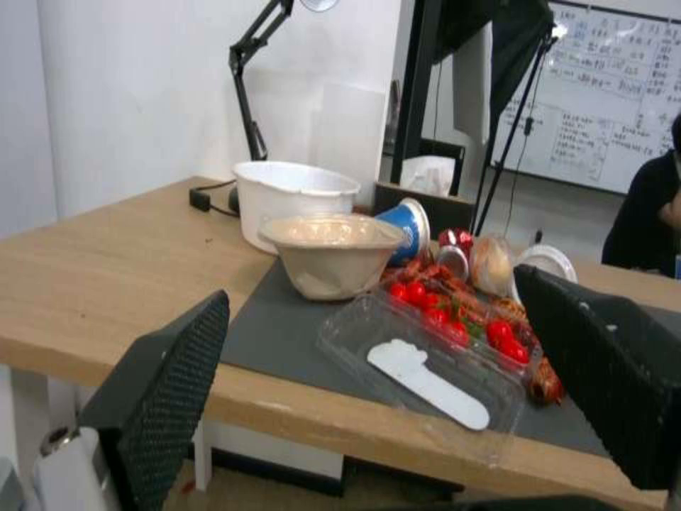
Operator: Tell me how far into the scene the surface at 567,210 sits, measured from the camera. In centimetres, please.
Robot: 287.0 cm
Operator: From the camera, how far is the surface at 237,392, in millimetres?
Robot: 291 mm
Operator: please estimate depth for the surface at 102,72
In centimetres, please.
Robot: 87.7 cm
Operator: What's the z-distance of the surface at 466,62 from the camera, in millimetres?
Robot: 1374 mm
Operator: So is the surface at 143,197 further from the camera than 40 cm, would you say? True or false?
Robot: True
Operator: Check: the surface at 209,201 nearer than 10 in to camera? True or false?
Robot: False
